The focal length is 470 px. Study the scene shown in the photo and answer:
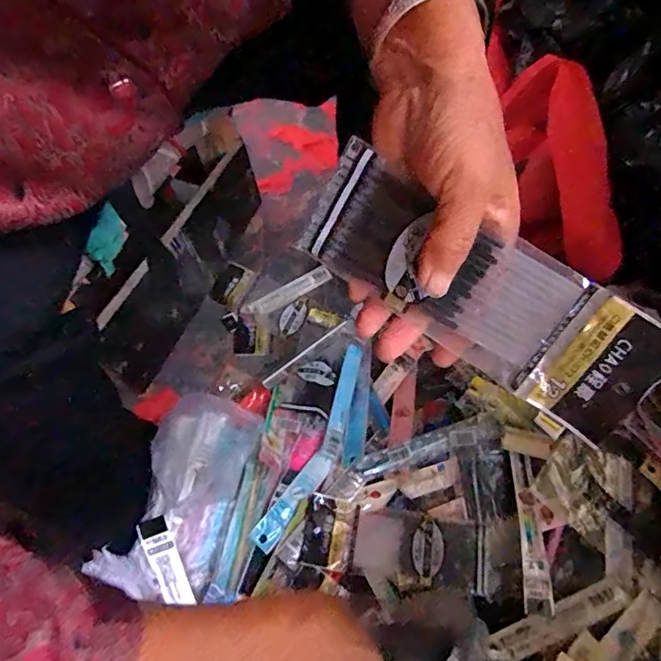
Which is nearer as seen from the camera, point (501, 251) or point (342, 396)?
point (501, 251)

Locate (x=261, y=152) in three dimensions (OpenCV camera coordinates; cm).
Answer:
(-11.4, -29.8, 78.4)

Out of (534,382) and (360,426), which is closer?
(534,382)

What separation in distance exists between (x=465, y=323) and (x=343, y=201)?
3.39 inches

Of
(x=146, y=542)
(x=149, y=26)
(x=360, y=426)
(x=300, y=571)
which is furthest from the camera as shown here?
(x=360, y=426)

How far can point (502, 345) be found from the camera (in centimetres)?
22.2

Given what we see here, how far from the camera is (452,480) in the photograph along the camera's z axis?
48.8 centimetres

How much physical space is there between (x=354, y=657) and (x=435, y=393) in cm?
28.8

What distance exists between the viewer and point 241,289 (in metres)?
0.644

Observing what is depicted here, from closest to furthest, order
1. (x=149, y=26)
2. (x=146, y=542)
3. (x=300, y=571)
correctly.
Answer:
1. (x=149, y=26)
2. (x=146, y=542)
3. (x=300, y=571)

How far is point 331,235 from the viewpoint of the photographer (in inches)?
9.49

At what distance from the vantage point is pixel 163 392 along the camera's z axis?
23.26 inches

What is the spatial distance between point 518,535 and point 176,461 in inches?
13.10

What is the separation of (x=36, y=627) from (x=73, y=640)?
18 millimetres

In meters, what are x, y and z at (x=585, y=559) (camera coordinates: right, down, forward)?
(0.238, 0.213, 0.428)

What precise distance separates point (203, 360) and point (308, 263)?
0.196 metres

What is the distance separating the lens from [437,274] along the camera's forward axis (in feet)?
0.676

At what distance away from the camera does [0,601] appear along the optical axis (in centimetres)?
22.6

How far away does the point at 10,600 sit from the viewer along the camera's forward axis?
230 millimetres

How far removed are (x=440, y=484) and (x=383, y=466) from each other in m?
0.062

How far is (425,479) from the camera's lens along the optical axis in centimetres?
49.1

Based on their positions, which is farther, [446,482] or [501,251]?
[446,482]

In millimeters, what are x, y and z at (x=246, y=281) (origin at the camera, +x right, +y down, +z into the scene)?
(-112, -67, 645)
